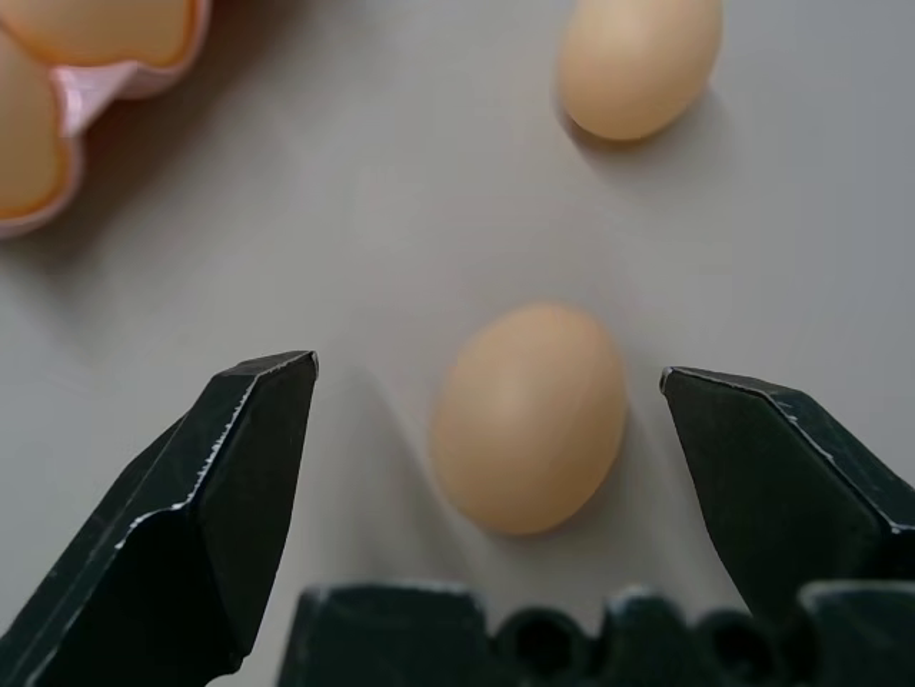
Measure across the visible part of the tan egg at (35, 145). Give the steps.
Real size ≈ 3.0 cm
Opposite edges: (35, 62), (35, 211)
Size in pixels = 211 - 62 = 149 px
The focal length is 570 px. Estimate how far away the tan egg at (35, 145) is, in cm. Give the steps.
Depth = focal length × real size / size in pixels = 570 × 3.0 / 149 = 11.5 cm
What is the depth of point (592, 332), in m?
0.112
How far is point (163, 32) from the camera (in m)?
0.126
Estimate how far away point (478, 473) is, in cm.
10.6
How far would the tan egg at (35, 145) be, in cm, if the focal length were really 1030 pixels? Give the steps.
Depth = focal length × real size / size in pixels = 1030 × 3.0 / 149 = 20.7 cm
